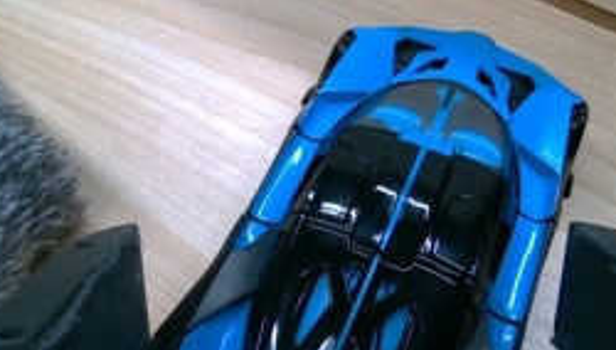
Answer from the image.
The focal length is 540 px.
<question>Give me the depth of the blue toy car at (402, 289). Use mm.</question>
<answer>~86 mm.</answer>
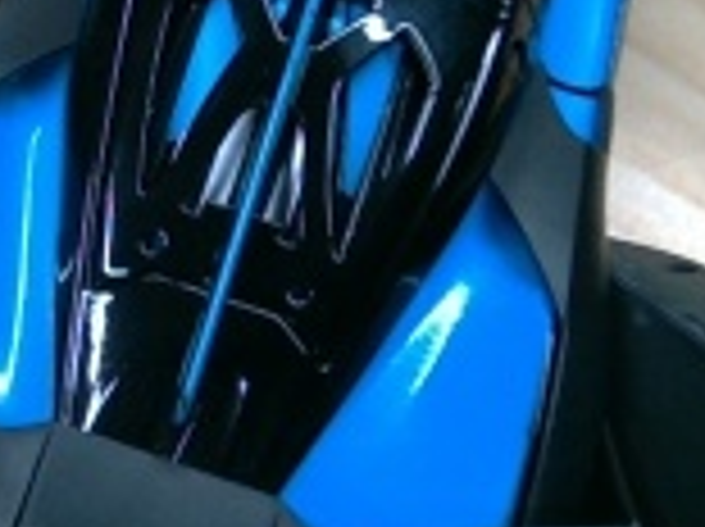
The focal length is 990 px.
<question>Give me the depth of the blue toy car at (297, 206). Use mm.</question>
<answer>~76 mm.</answer>
